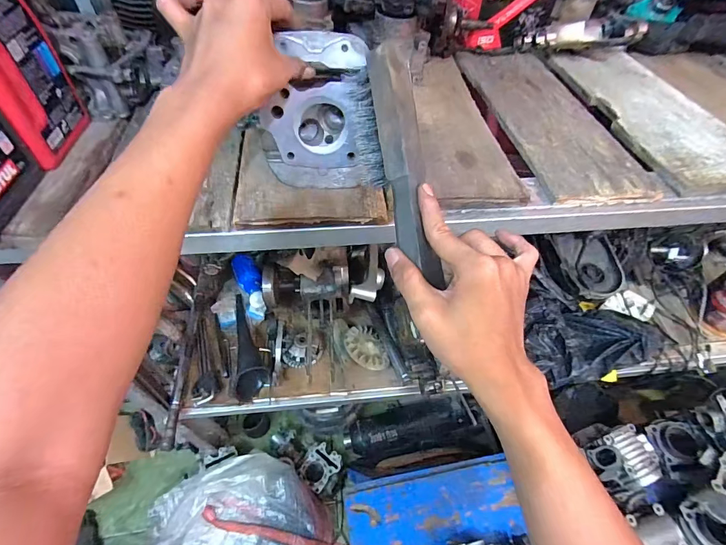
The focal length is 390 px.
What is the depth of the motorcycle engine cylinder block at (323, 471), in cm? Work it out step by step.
Edges: (334, 450), (314, 493)
True span across the line of sight ~ 14.7 cm
Span in the image = sqrt((334 - 314)**2 + (493 - 450)**2) = 47 px
Depth = focal length * true span / span in the image = 390 * 14.7 / 47 = 122.0 cm
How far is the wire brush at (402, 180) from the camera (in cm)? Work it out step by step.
Edges: (389, 40), (431, 284)
True span across the line of sight ~ 19.9 cm
Span in the image = sqrt((431 - 389)**2 + (284 - 40)**2) = 248 px
Depth = focal length * true span / span in the image = 390 * 19.9 / 248 = 31.3 cm
